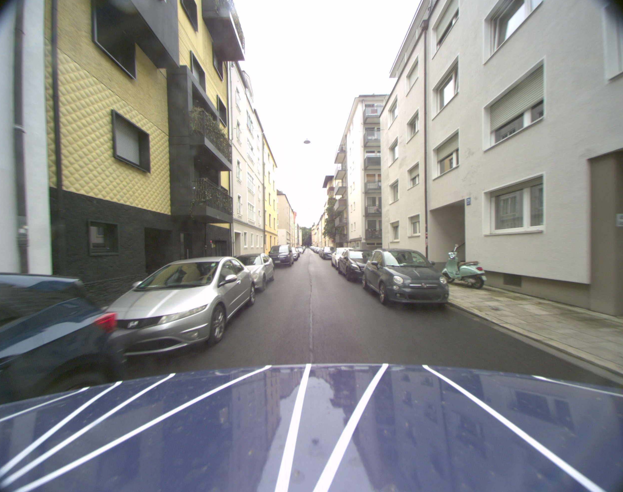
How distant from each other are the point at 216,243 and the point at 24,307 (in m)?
13.8

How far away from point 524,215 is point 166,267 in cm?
1263

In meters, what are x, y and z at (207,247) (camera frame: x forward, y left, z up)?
(12.70, 5.84, -0.09)

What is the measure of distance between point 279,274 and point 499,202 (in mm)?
11272

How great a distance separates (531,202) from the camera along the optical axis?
6.26 meters

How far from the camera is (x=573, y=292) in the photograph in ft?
16.8

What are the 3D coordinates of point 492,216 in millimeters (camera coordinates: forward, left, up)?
(7553, -5964, 969)

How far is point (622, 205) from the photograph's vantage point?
4366mm

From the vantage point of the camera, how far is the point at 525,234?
21.0 feet

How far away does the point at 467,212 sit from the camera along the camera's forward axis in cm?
846

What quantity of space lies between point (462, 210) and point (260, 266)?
33.1 ft

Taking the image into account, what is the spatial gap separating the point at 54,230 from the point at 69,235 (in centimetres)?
44

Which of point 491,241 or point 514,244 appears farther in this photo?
point 491,241

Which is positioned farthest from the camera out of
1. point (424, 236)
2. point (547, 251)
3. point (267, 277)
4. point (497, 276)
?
point (424, 236)

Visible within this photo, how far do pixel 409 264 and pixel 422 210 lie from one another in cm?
583

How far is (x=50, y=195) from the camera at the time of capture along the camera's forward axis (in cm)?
496

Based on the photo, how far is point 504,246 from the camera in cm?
682

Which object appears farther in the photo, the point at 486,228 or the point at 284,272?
the point at 284,272

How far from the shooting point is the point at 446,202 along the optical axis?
9.85 m

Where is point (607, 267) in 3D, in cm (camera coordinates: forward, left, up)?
(452, -582, -43)

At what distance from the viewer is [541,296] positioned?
19.1ft

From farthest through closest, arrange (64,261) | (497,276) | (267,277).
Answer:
(267,277)
(497,276)
(64,261)

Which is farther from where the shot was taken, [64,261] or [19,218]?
[64,261]
